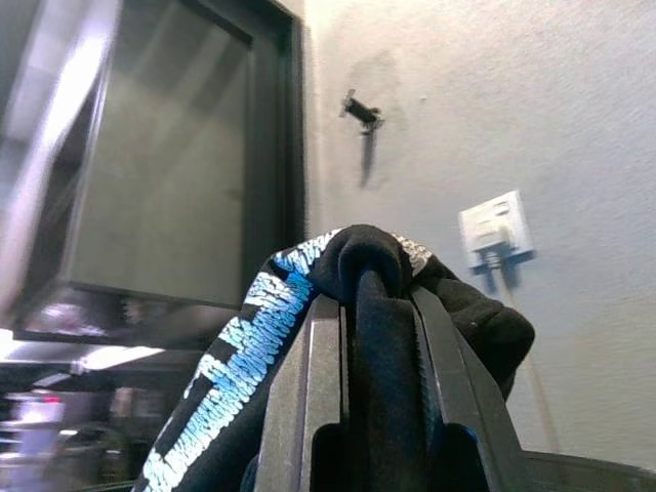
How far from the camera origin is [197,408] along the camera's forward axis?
10.5 cm

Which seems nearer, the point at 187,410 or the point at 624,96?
the point at 187,410

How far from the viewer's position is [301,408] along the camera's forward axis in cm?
7.0

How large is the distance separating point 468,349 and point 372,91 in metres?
0.87

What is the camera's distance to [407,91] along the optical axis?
0.79 metres

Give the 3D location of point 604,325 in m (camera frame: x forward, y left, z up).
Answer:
(0.465, -0.312, -0.097)

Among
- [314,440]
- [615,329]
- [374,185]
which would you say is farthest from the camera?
[374,185]

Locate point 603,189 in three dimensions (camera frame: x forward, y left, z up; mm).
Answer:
(500, -335, 62)

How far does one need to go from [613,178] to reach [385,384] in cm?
54.3

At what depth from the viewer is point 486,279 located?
565 millimetres

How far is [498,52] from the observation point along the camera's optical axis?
66.1 centimetres

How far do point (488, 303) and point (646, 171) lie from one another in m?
0.50

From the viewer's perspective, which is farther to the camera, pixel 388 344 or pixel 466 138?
pixel 466 138

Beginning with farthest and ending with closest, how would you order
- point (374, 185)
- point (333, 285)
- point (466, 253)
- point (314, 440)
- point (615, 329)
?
point (374, 185), point (466, 253), point (615, 329), point (333, 285), point (314, 440)

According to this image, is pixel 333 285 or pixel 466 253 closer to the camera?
pixel 333 285

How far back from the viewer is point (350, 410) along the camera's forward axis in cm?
7.8

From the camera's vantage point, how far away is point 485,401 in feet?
0.23

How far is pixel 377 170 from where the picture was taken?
80.0 cm

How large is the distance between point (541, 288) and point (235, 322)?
1.651 feet

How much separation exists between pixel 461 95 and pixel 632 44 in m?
0.23

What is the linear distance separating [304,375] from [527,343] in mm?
63

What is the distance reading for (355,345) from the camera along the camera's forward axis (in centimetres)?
8.6

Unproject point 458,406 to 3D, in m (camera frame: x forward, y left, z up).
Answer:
(0.069, -0.022, -0.028)
